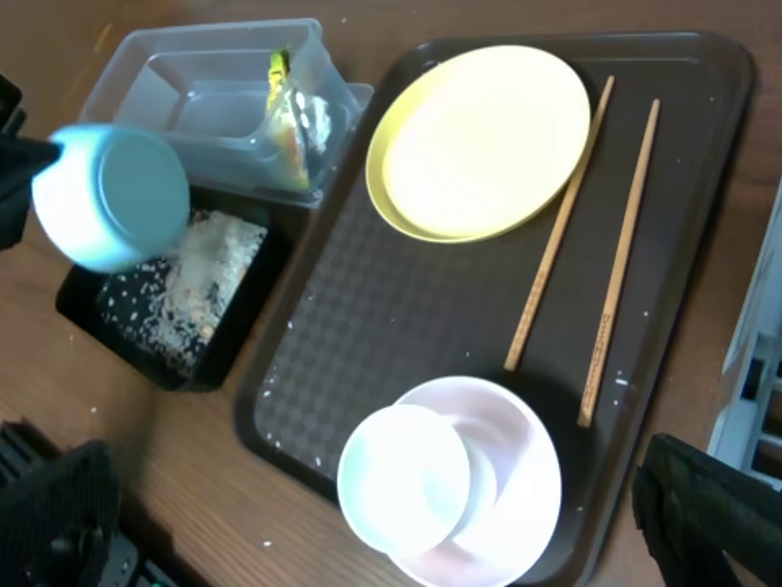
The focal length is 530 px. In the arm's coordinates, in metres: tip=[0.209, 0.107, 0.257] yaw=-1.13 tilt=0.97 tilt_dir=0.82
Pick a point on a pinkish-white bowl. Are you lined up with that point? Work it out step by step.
Pinkish-white bowl: pixel (527, 485)
Spot straight below the gripper: (589, 525)
Gap right in the picture ≈ -0.026 m
Gap up in the picture ≈ 0.021 m
Picture right, in the arm's axes = (cos(yaw), sin(yaw)) = (cos(-1.13), sin(-1.13)) = (0.427, -0.904)
Picture up, in the arm's axes = (-sin(yaw), cos(yaw)) = (0.904, 0.427)
Move = gap right × picture right + gap up × picture up = -0.026 × (0.427, -0.904) + 0.021 × (0.904, 0.427) = (0.008, 0.032) m
Target = tip + move = (0.209, 0.107) + (0.008, 0.032) = (0.217, 0.139) m
Length of the move = √(0.008² + 0.032²) = 0.033 m
Lined up (within 0.02 m)? 0.033 ≥ 0.02, so no
